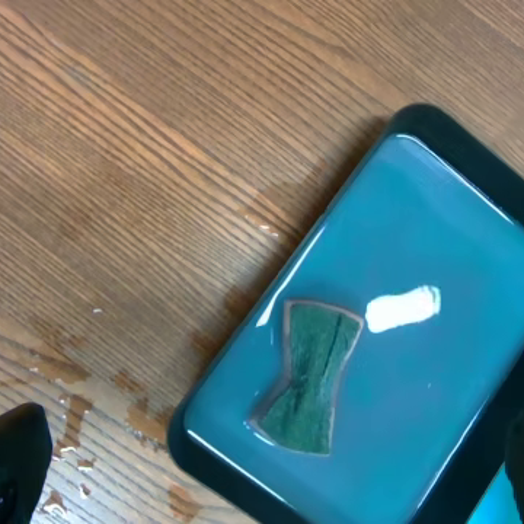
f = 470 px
Input: How far in front of the tool tip does the dark navy tray @ [424, 277] sit along the gripper's axis, ignoring sideways offset, in cm? Number only.
Output: 22.2
Input: Where does the dark navy tray @ [424, 277] sit, left or right, with respect to the gripper?
Output: right
